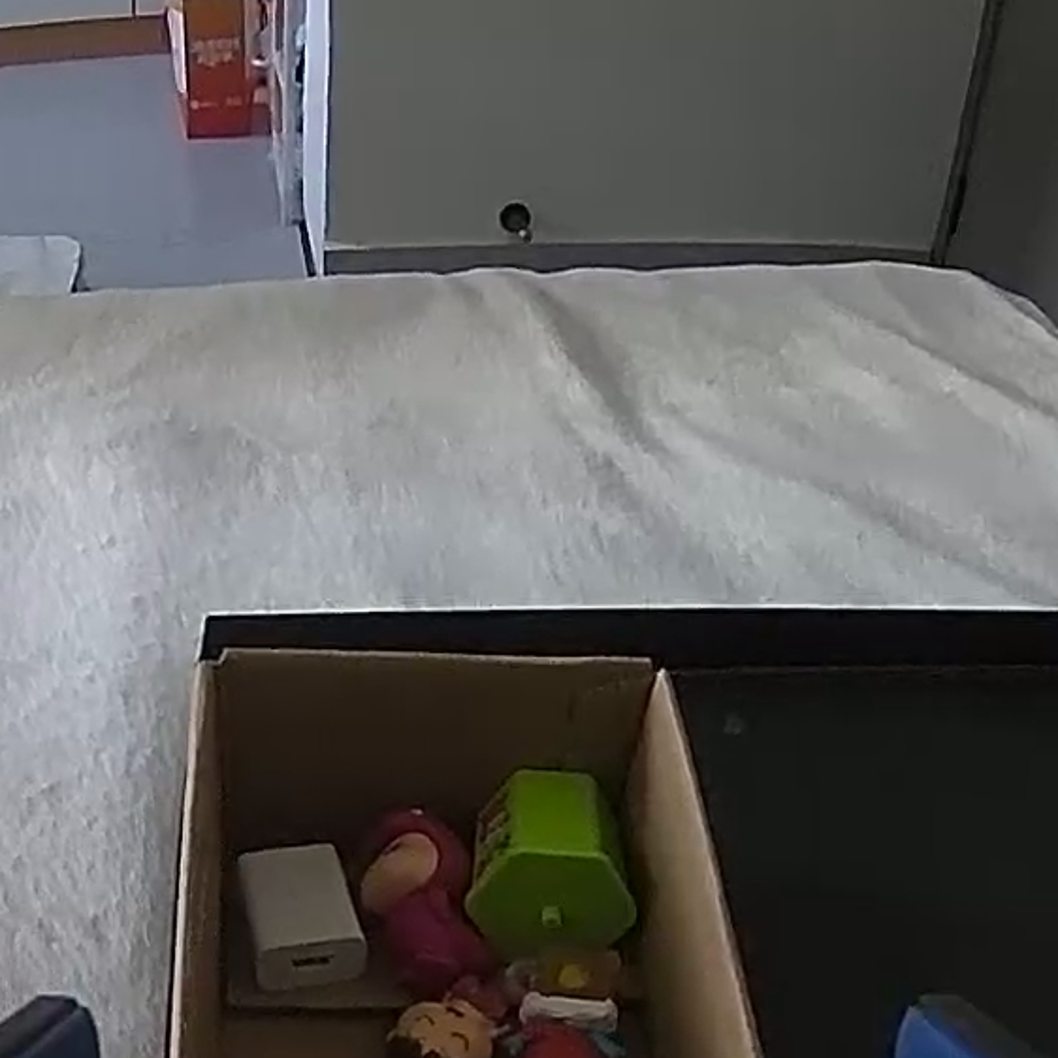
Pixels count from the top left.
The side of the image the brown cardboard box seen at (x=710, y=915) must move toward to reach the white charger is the left.
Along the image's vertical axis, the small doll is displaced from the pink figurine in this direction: down.
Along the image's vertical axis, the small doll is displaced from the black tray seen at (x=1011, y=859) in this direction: down.
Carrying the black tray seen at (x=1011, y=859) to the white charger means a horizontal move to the left in the frame.
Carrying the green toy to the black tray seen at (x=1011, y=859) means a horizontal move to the right in the frame.
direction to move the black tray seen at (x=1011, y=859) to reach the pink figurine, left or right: left
